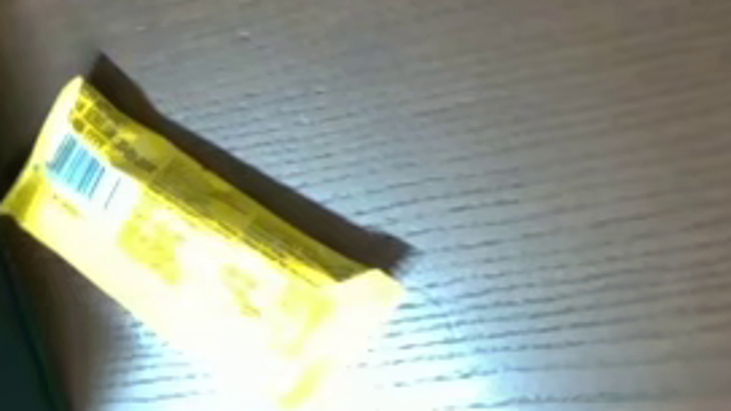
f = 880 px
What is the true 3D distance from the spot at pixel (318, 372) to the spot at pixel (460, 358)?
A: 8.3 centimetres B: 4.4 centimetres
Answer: B
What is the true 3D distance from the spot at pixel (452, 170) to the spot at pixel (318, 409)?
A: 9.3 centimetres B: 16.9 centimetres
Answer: A
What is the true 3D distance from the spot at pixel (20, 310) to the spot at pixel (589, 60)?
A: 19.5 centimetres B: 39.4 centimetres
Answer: A
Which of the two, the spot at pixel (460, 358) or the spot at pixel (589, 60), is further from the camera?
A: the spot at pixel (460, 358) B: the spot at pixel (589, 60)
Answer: A
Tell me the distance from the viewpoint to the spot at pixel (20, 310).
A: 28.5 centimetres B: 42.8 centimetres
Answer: A
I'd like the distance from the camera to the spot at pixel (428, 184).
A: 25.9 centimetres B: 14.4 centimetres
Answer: A
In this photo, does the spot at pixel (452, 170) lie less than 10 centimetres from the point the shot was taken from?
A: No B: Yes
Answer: A
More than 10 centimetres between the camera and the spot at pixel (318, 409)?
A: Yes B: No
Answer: A
